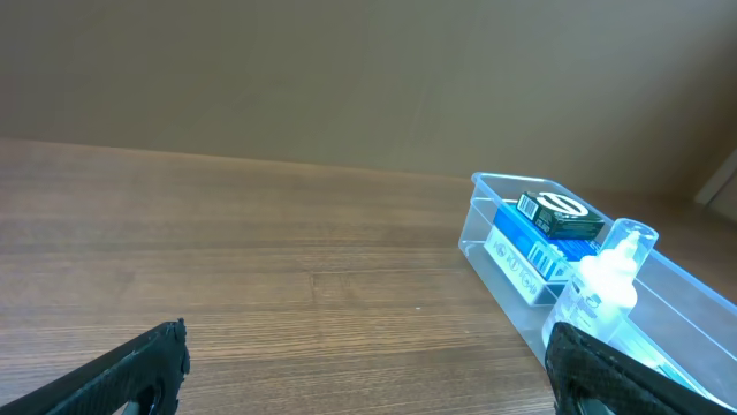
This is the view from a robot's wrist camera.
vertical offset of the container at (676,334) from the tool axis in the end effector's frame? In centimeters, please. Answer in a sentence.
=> The TCP, moving up or down in the gripper frame to center on the container at (676,334), needs to go 18.0 centimeters down.
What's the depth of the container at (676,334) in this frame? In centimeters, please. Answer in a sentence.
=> The z-distance from the camera to the container at (676,334) is 33.8 centimeters.
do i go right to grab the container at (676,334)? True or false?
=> true
